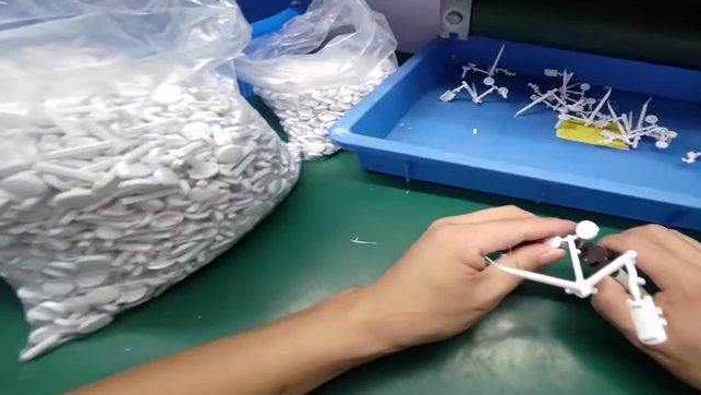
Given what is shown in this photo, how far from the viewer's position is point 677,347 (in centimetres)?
17.9

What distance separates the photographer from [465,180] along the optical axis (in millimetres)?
356

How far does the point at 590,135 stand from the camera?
0.382 meters

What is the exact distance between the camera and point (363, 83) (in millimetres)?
405

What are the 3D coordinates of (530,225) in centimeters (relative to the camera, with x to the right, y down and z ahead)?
(10.9, 3.0, 21.7)

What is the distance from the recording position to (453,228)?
227mm

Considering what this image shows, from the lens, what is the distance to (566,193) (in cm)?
29.5

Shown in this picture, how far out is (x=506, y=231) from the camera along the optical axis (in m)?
0.215

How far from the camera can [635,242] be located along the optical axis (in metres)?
0.203

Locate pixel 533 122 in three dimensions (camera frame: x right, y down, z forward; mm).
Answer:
(231, -122, 421)

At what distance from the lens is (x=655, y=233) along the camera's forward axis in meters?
0.202

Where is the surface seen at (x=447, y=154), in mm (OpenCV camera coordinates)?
(79, -45, 313)
